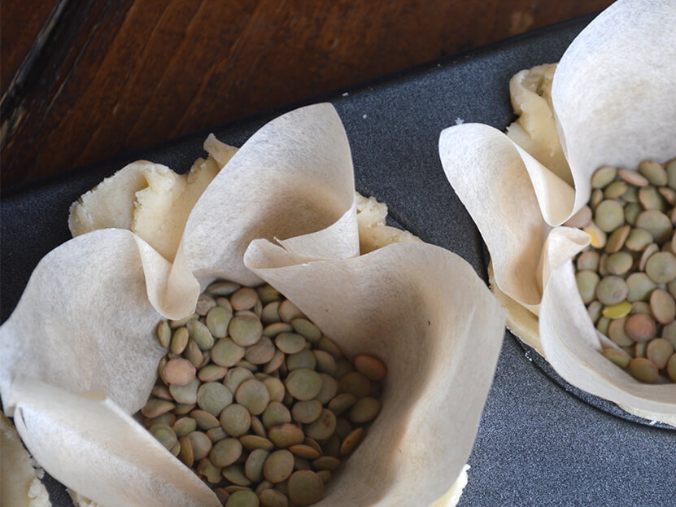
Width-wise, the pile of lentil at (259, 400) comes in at 4.0 cm.
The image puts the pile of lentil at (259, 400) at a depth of 24.8 cm.
